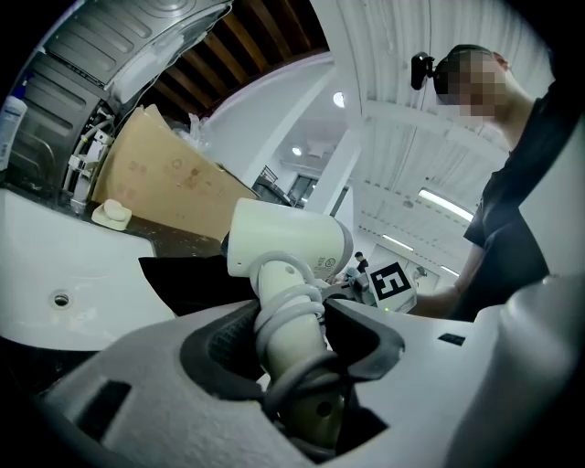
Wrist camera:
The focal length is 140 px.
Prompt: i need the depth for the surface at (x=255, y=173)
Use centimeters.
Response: 81.6

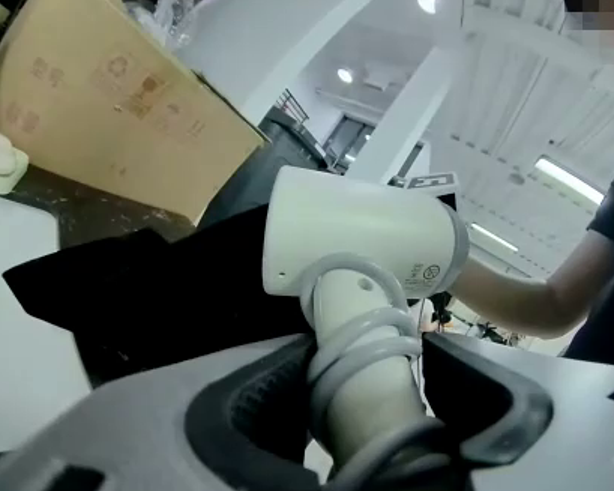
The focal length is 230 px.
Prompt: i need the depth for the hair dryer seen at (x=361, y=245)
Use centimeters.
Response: 11.4

